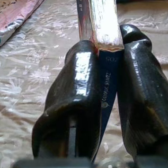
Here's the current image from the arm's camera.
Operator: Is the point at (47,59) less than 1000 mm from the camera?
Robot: Yes.
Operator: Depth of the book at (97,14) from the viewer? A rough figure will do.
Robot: 85 mm.
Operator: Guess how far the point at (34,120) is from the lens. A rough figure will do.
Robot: 507 mm.
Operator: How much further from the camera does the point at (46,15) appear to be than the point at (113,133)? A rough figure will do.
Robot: 476 mm.
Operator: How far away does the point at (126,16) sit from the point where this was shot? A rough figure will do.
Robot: 774 mm.
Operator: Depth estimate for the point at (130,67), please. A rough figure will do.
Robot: 67 mm.
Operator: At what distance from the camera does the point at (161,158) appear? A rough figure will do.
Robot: 60 mm.
